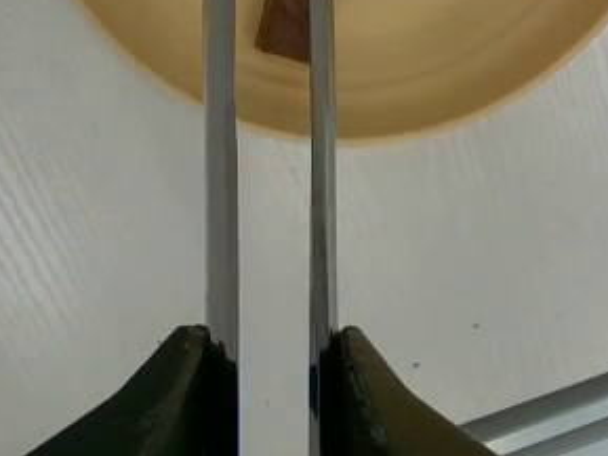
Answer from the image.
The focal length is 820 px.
**Question:** How do the point at column 573, row 97 and the point at column 346, row 402 compare, which is closer to the camera?
**Answer:** The point at column 346, row 402

**Question:** How much further from the lens than the point at column 118, row 26 is the point at column 508, row 198, in millimetres?
**Answer:** 54 mm

**Question:** i need the depth for the point at column 531, row 253
Use millimetres.
**Answer:** 312 mm

**Question:** depth from camera for the point at column 59, row 169
Use millimetres.
**Answer:** 287 mm

**Question:** What depth would a depth sensor at the camera report for the point at column 545, row 244, in millimetres?
**Answer:** 312 mm

